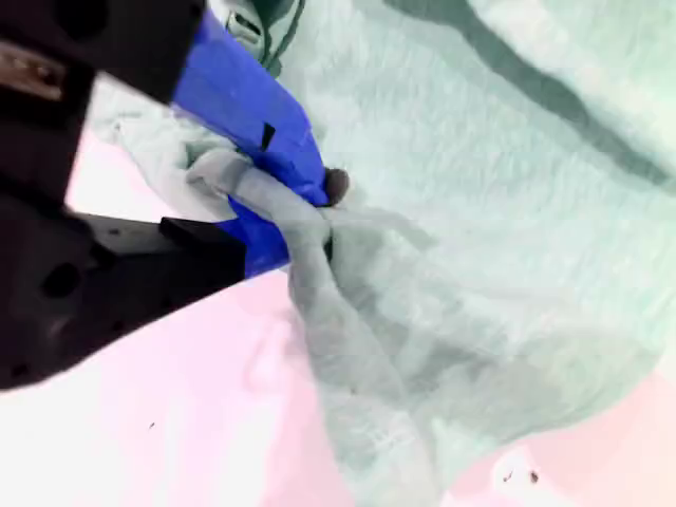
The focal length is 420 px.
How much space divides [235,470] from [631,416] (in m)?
0.165

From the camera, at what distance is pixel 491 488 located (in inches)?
4.98

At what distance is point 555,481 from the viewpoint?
0.388 feet

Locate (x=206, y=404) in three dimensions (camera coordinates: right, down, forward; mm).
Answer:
(-66, 71, 203)

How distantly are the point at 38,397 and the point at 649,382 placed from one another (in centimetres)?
32.3

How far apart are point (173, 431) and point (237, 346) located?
0.064 metres

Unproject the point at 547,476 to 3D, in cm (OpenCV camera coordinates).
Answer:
(6.0, 6.3, 11.9)

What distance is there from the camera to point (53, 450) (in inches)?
10.19

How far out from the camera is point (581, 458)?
0.375 ft

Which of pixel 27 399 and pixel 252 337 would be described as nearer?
pixel 252 337

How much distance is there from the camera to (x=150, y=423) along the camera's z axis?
22.1 cm

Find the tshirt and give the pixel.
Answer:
(506,211)

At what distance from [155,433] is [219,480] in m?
0.046

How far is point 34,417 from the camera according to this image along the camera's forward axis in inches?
10.54

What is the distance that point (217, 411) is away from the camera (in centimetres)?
20.0

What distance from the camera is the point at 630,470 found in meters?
0.108
